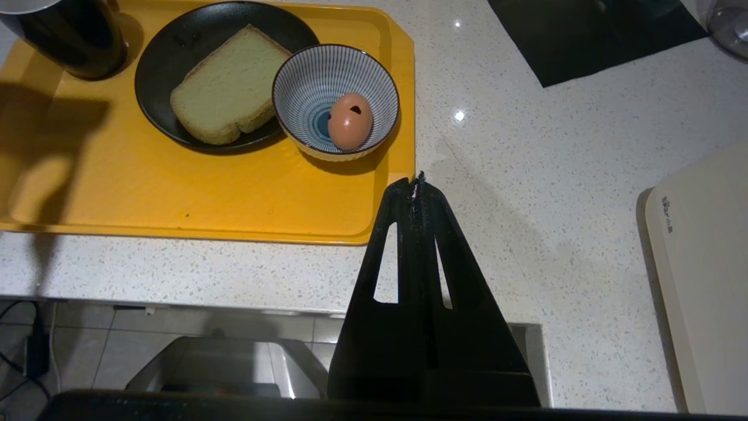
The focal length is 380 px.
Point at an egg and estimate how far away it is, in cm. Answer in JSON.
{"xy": [352, 118], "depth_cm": 33.8}
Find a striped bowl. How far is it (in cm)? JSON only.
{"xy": [328, 71], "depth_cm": 36.4}
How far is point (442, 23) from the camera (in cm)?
47.8
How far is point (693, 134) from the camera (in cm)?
43.5
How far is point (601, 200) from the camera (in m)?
0.399
